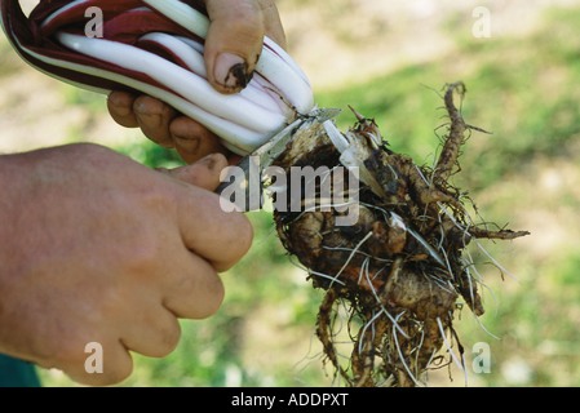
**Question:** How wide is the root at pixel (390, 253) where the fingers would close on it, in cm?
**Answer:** Approximately 11.1 cm

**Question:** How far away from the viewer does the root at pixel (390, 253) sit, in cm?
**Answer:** Approximately 40.9 cm

